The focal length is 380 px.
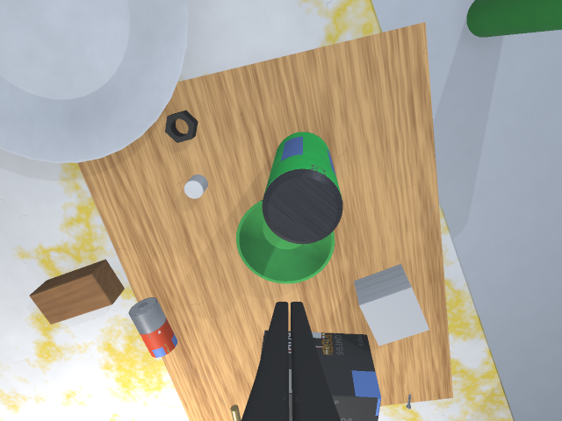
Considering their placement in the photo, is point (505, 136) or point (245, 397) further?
point (505, 136)

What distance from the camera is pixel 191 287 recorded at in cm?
43.2

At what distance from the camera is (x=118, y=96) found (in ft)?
1.133

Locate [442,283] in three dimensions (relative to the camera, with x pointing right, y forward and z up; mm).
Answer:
(176, 412, -80)

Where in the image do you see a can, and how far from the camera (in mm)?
(302, 190), 238 mm

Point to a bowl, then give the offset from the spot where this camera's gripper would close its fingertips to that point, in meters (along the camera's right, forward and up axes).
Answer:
(277, 252), offset (-0.007, 0.240, -0.002)

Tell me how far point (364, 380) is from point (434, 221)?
0.576 feet

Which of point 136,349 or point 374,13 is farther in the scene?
point 136,349

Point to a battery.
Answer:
[153,327]

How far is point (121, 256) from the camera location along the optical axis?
0.422 m

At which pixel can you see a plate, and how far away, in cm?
[86, 74], 34.4 cm

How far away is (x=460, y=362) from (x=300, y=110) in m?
0.356

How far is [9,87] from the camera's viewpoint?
35.2 centimetres

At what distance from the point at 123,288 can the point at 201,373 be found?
0.150 metres

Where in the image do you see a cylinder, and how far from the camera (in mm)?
(196,186), 363 mm

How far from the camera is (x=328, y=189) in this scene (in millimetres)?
237

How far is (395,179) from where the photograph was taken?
370 millimetres

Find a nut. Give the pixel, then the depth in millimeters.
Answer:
(174, 131), 356 millimeters

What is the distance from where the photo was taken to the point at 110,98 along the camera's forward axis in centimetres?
34.8

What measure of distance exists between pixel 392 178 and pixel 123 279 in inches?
12.58

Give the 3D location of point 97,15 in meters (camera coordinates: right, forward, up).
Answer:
(-0.159, 0.325, 0.169)

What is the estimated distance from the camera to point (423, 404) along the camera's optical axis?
1.586ft
